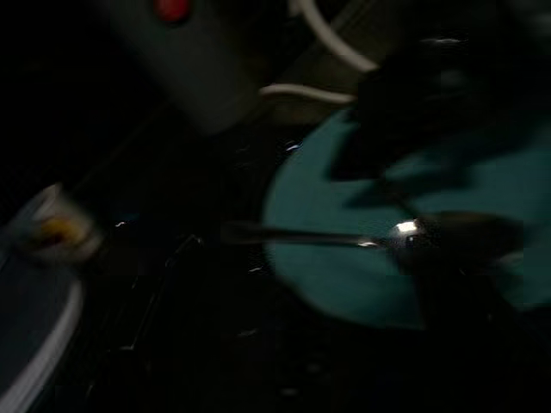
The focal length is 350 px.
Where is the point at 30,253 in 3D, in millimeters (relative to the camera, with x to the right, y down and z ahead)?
(-287, 59, 397)

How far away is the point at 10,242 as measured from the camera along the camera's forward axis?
1.272 feet

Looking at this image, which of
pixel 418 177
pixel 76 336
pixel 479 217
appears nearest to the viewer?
pixel 479 217

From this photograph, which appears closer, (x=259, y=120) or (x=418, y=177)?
(x=418, y=177)

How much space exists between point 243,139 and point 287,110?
0.099 m

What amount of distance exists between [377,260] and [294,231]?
6.9 cm

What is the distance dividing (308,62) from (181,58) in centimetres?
20.1

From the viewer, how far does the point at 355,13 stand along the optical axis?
0.565 m

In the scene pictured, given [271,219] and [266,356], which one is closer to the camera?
[266,356]

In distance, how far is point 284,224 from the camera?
0.261 meters

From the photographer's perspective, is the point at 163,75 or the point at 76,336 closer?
the point at 76,336

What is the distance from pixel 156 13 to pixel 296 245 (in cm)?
30.8

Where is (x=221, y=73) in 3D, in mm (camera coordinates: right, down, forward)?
(-72, -162, 435)

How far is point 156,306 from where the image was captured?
3.00 inches

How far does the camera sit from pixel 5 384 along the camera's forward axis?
294 mm

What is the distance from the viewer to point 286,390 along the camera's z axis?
0.581 ft

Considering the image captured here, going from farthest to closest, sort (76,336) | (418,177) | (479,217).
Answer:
(76,336)
(418,177)
(479,217)

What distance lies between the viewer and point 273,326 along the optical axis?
0.683ft

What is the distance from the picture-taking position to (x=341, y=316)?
7.11 inches

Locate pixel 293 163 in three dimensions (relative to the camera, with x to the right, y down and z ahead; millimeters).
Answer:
(12, -34, 299)

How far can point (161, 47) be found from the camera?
398 millimetres

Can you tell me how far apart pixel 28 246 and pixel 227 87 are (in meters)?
0.300
